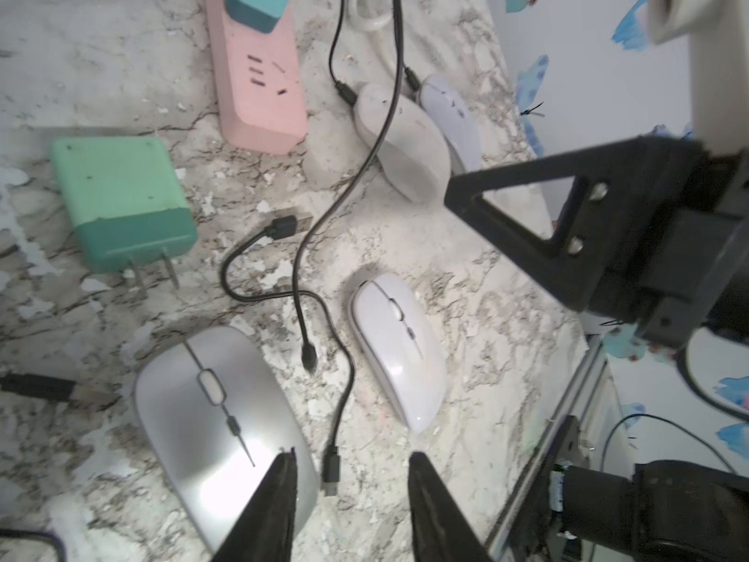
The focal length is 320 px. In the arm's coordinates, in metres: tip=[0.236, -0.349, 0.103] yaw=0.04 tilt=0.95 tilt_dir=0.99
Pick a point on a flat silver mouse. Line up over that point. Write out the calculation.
Flat silver mouse: pixel (223, 427)
Going straight down, the gripper lands at: (256, 433)
Error right in the picture: about -0.015 m
Error up in the picture: about 0.004 m
Picture right, in the arm's axes = (cos(yaw), sin(yaw)) = (cos(0.04), sin(0.04)) = (0.999, 0.040)
Picture up, in the arm's axes = (-sin(yaw), cos(yaw)) = (-0.040, 0.999)
Move = error right * picture right + error up * picture up = -0.015 * (0.999, 0.040) + 0.004 * (-0.040, 0.999) = (-0.015, 0.003) m
Goal = tip + move = (0.236, -0.349) + (-0.015, 0.003) = (0.221, -0.346) m
Length of the move = sqrt((-0.015)^2 + 0.003^2) = 0.015 m
Lined up to begin with (within 0.02 m)? 0.015 < 0.02, so yes
